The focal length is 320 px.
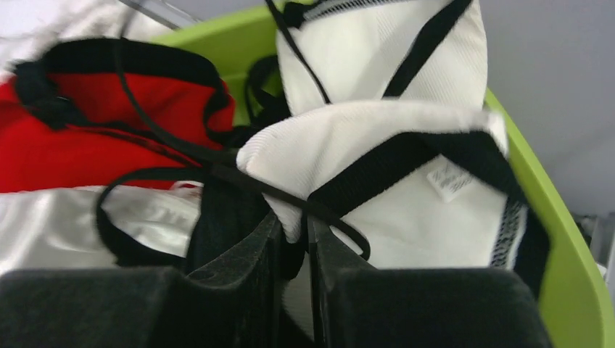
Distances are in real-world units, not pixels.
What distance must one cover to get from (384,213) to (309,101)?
78 millimetres

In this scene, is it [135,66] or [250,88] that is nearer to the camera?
[135,66]

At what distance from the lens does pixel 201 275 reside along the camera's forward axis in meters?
0.07

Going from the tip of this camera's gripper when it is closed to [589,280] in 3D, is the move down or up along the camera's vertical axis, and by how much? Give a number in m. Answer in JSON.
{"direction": "down", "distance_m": 0.039}

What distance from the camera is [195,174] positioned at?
0.545 ft

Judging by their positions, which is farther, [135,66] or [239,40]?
[239,40]

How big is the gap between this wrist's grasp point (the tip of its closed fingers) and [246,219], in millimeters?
23

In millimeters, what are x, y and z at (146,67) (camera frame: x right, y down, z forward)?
(-86, -58, 165)

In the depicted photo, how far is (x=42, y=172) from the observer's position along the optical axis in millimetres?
143

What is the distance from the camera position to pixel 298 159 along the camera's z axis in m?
0.13

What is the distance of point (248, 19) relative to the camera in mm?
178

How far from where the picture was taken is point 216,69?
178 millimetres

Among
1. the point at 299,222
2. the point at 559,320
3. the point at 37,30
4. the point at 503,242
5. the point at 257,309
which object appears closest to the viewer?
the point at 257,309

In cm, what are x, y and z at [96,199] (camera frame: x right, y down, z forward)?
(-10.4, 1.1, 15.2)

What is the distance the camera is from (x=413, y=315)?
0.03 meters

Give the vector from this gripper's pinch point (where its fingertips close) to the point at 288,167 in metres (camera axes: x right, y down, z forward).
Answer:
(-0.002, -0.022, -0.016)

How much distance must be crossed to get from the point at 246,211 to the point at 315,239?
5.8cm

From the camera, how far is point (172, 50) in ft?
0.55

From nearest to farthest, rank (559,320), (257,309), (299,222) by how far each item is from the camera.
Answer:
(257,309)
(299,222)
(559,320)

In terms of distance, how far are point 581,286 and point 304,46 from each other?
21.0 centimetres

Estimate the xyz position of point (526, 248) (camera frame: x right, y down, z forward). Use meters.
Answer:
(0.114, 0.038, 0.164)

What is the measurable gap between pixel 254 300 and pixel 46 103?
138 mm

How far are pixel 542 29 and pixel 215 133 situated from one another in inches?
7.83

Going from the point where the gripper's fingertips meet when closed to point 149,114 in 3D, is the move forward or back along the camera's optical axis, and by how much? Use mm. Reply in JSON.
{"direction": "forward", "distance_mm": 21}

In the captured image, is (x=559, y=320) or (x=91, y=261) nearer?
(x=91, y=261)

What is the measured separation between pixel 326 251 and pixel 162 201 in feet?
0.35

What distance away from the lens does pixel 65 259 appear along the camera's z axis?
0.14 m
